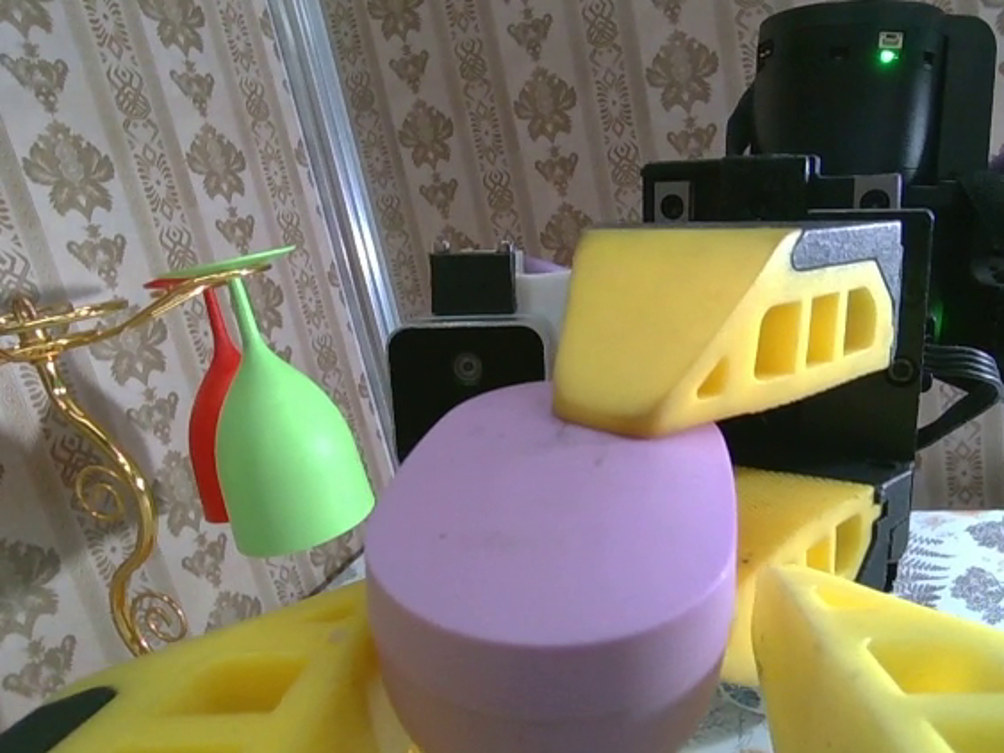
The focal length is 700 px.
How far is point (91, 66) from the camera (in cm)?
55.5
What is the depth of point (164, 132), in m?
0.61
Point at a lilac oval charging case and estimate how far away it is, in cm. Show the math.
Location: (550, 559)
Endpoints: (368, 579), (733, 579)
Size in the image = 733 - 368 = 365 px
Actual size ~ 3.5 cm
Distance from the camera = focal length * actual size / size in the image = 700 * 3.5 / 365 = 6.7 cm
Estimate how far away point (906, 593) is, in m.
0.53
